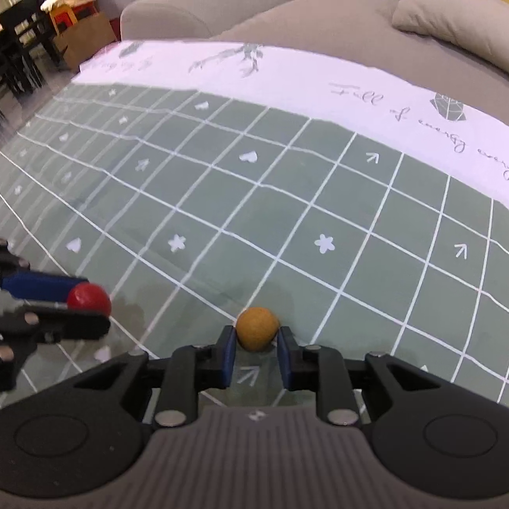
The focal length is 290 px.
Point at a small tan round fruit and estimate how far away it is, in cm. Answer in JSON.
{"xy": [256, 325], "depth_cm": 14.0}
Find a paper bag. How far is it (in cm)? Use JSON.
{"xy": [84, 43], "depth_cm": 110.8}
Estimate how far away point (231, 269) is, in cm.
19.9
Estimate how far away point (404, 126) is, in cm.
24.3
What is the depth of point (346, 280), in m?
0.185
